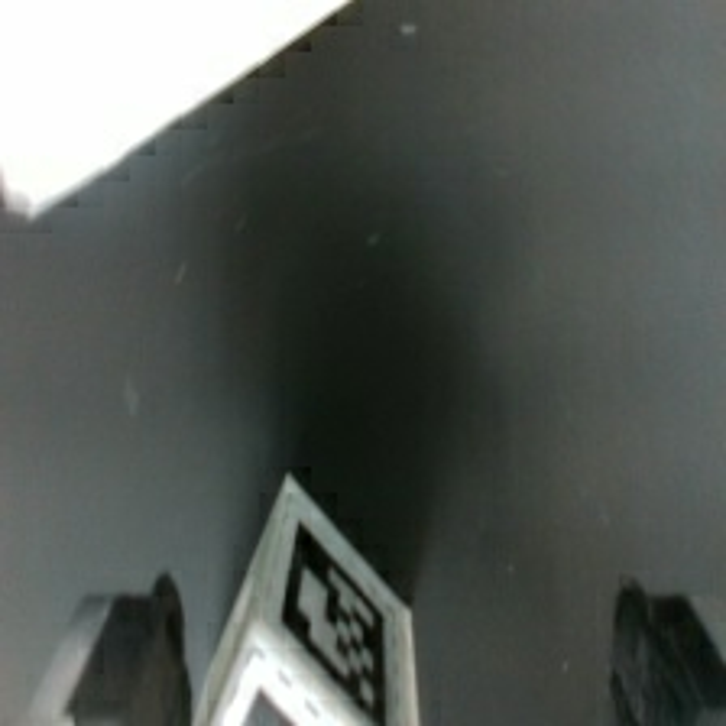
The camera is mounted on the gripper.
In camera coordinates, the point at column 542, row 92 has a depth of 9.1 centimeters.
Measured from the camera, the point at column 247, row 403 is 10.1 centimeters away.
In camera coordinates, the point at column 409, row 445 has a depth of 10.2 centimeters.
From the lens, the point at column 306, row 377 is about 10.0 centimeters away.
The point at column 588, row 351 appears at a camera distance of 9.8 centimeters.
The point at column 199, row 695 lies at roughly 11.0 centimeters from the camera.
